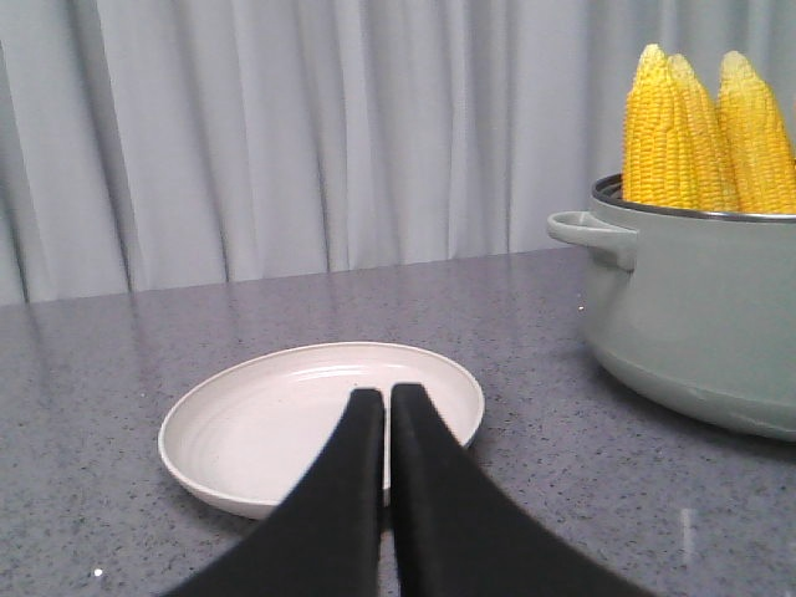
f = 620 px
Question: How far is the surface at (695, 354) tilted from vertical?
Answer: 5 degrees

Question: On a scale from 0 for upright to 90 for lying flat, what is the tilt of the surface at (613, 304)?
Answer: 1 degree

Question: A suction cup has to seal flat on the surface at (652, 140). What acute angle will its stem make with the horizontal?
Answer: 26 degrees

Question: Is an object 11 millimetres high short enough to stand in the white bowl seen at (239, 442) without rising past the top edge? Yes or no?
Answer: yes

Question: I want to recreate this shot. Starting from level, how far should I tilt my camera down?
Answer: 18 degrees

